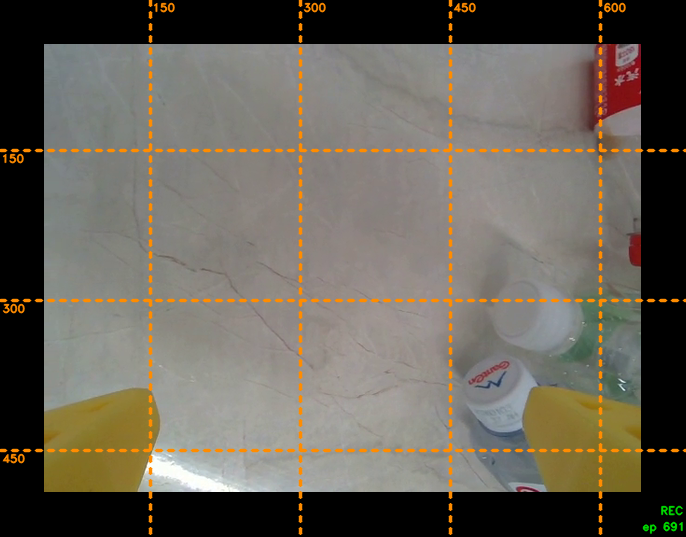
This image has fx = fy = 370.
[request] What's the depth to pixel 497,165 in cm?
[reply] The depth is 20.1 cm.
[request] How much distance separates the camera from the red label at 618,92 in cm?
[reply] I'd say 19.3 cm.
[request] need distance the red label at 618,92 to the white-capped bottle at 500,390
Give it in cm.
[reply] It's about 17.0 cm.
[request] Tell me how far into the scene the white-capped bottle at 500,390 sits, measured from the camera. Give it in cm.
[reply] The camera is 15.9 cm from the white-capped bottle at 500,390.
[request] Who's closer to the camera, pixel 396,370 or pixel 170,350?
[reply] Pixel 170,350 is closest.
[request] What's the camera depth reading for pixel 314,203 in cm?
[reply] I'd say 17.0 cm.
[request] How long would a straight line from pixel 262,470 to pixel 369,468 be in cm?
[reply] Roughly 5.3 cm.
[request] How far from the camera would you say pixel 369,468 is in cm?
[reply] Maybe 18.1 cm.
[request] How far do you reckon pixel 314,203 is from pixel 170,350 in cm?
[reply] Approximately 9.0 cm.
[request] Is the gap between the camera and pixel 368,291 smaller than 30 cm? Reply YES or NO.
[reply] YES
